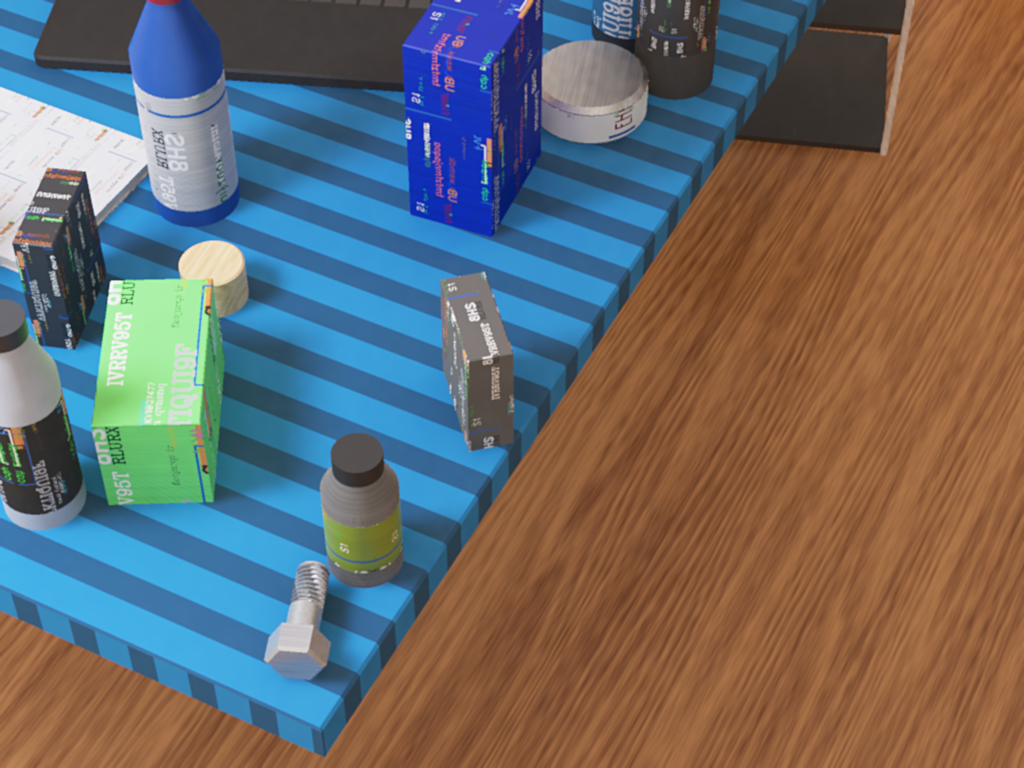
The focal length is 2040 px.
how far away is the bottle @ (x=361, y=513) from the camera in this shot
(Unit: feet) Maybe 3.8 ft.
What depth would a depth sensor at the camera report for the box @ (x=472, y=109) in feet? Close to 4.4 ft.
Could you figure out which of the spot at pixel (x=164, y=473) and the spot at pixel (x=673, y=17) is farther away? The spot at pixel (x=673, y=17) is deeper.
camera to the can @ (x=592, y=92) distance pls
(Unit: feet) Depth: 4.8 ft.
